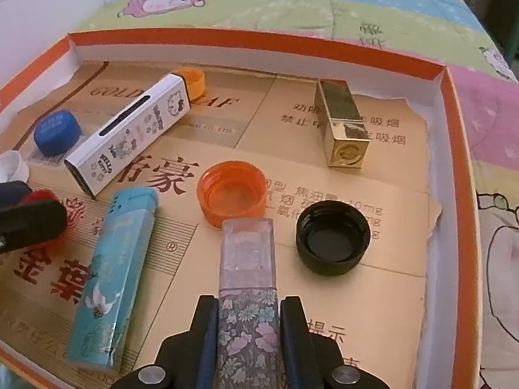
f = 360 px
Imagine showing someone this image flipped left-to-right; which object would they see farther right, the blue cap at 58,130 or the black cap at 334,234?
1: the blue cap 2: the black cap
1
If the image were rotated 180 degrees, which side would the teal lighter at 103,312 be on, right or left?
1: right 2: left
1
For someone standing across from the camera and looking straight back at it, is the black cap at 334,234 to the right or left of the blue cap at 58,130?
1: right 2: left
2
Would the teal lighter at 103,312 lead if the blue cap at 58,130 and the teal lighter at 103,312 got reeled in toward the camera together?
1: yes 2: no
1
